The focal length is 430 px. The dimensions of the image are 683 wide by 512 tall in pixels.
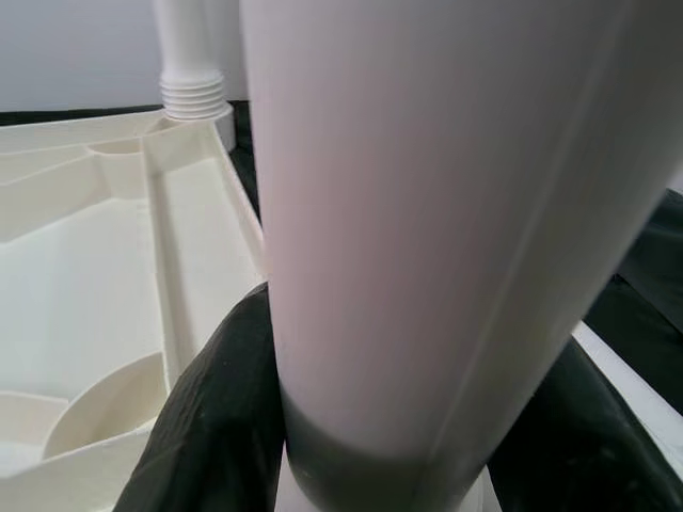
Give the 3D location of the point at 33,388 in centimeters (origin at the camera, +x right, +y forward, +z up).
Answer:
(-11.9, 16.5, -5.3)

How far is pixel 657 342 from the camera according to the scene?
0.649 feet

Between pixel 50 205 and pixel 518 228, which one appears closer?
pixel 518 228

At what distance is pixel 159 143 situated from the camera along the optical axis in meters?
0.305

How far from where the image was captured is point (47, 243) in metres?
0.251

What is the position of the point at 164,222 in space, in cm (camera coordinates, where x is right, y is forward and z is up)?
(-10.2, 24.9, 1.6)

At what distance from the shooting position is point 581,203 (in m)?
0.046

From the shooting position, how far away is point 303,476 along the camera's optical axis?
6.9 cm

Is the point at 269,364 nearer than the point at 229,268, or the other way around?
the point at 269,364

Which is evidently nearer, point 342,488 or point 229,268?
point 342,488

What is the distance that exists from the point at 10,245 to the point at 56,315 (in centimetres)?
7.8

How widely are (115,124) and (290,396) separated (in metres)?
0.297

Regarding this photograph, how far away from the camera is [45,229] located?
0.259m

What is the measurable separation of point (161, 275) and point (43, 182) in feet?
0.448

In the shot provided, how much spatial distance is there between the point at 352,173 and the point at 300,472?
0.162 ft

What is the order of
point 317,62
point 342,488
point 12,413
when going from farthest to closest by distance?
point 12,413 → point 342,488 → point 317,62

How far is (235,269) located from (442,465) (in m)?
0.166

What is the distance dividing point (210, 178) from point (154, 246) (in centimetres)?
7.2

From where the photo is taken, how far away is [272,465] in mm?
60

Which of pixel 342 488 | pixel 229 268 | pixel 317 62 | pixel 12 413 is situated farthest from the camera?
pixel 229 268

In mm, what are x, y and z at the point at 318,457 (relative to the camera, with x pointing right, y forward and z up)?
(-4, 63, -30)

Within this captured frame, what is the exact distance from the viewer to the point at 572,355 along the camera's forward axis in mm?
65

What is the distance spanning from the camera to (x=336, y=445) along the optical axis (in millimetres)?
60
